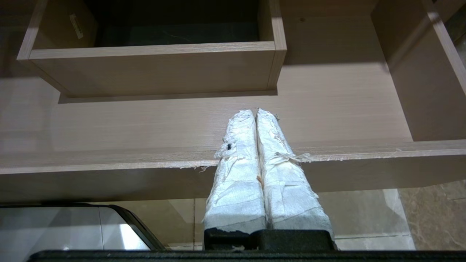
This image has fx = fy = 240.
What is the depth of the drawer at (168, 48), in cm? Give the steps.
Real span ≈ 42.0 cm
Opposite edges: (21, 48), (285, 48)
Span in the image = 285 − 21 = 264 px
Depth = focal length × real span / span in the image = 240 × 42.0 / 264 = 38.2 cm
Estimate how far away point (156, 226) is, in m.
0.62
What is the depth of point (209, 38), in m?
0.53
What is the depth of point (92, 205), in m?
0.40
